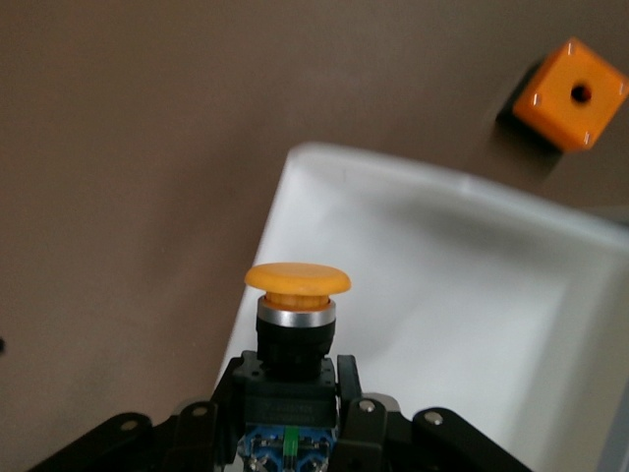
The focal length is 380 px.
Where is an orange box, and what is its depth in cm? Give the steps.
Position in the image: (575, 92)
Endpoints: (536, 71), (608, 123)
Size in the image = √((608 − 536)² + (123 − 71)²) = 89 px
Actual size ≈ 8.4 cm
Distance = focal length × actual size ÷ size in the image = 380 × 8.4 ÷ 89 = 35.9 cm
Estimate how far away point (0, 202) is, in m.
0.395
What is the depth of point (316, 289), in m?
0.131
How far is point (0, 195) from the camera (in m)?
0.395
